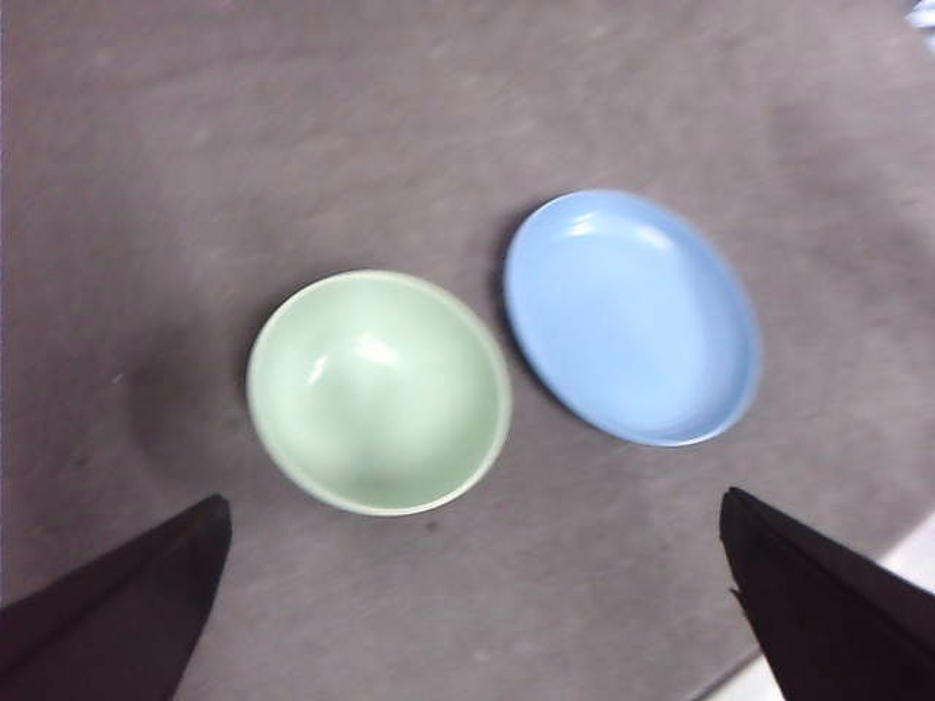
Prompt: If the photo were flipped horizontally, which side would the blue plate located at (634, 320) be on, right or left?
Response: Left

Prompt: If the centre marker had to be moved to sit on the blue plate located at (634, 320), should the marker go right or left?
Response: Right

